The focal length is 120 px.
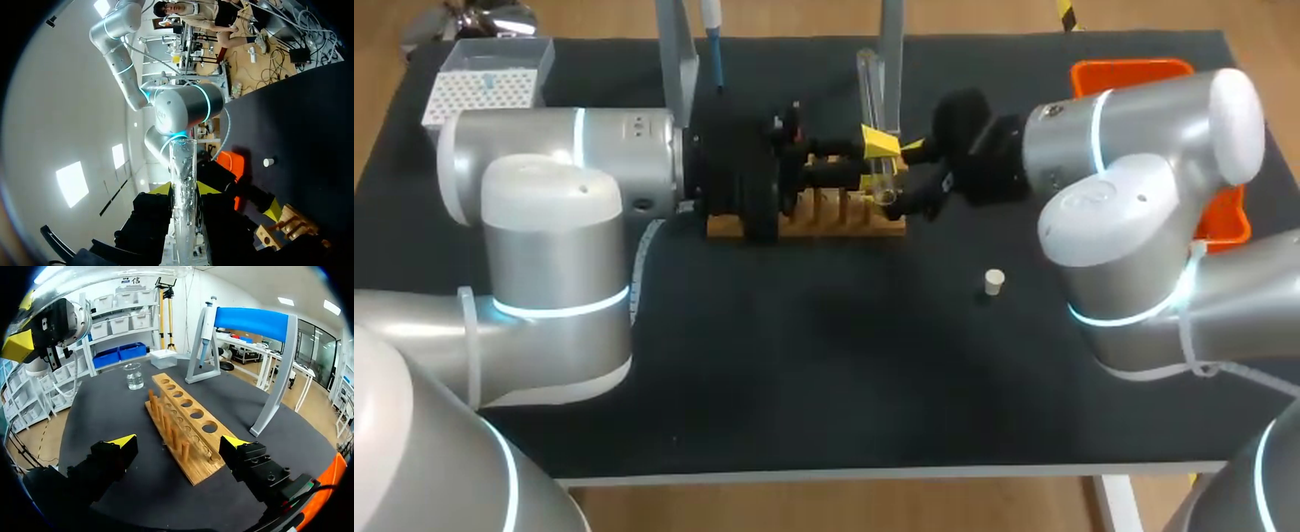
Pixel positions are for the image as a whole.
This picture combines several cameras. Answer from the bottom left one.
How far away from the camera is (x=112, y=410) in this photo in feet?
1.01

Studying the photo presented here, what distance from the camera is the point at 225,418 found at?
267mm

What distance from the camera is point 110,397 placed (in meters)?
0.36

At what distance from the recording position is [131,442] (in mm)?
100

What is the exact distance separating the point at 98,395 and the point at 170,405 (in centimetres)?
30.2

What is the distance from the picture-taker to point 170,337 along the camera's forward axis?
6.071 feet

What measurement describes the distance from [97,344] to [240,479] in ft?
8.01

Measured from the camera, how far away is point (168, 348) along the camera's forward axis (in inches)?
77.05

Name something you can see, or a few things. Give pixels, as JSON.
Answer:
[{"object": "beaker", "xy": [133, 376]}]

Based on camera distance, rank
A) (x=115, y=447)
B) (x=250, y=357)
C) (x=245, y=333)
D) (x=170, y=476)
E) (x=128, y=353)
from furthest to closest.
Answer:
(x=250, y=357) → (x=245, y=333) → (x=128, y=353) → (x=170, y=476) → (x=115, y=447)

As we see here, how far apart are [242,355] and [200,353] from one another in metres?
1.18

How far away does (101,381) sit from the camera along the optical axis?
1.560 ft

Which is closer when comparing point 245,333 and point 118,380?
point 118,380

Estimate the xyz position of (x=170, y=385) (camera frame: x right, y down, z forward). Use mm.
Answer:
(-20, -20, 245)

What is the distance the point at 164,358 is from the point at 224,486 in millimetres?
529

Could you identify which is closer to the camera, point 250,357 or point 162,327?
point 162,327

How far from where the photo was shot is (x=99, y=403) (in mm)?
337

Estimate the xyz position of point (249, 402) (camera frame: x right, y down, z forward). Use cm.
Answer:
(21.8, 2.1, 31.5)
